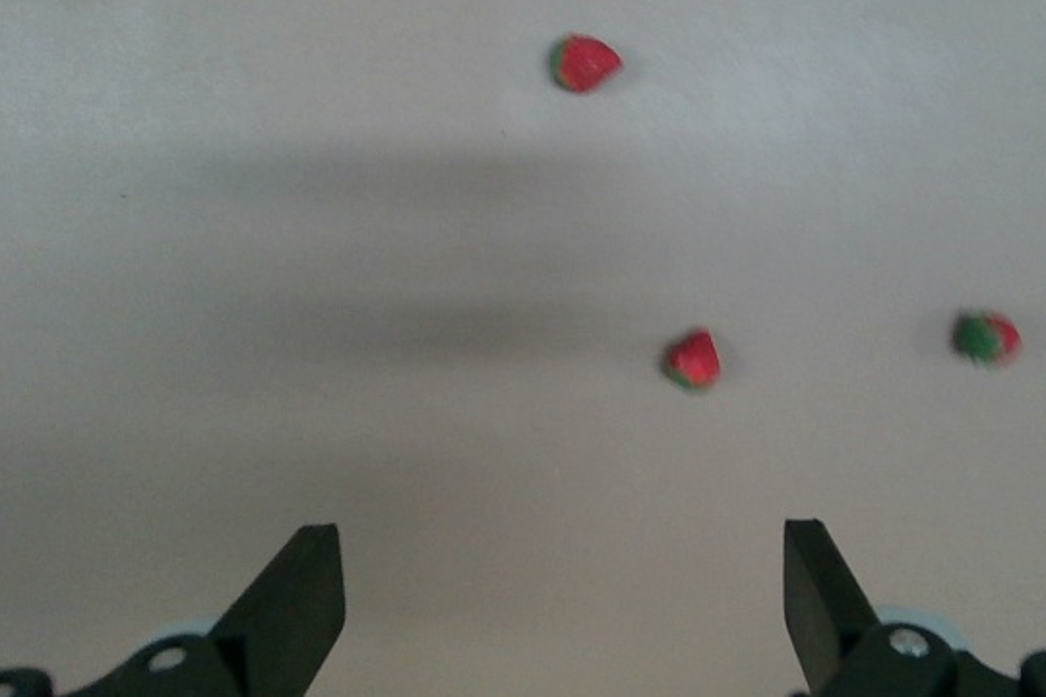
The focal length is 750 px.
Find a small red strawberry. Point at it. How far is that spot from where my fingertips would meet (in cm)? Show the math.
Where the fingertips would meet: at (563, 533), depth ≈ 16.4 cm
Small red strawberry: at (584, 62), depth ≈ 41.8 cm
Forward = object depth − fingertip depth = 41.8 − 16.4 = 25.4 cm
Right of the fingertips ≈ -0.5 cm
Down from the fingertips ≈ -17.0 cm
Total distance = √(forward² + right² + down²) = √(25.4² + (-0.5)² + (-17.0)²) = 30.6 cm
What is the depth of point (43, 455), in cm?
48.4
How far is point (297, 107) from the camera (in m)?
0.442
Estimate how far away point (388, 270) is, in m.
0.460
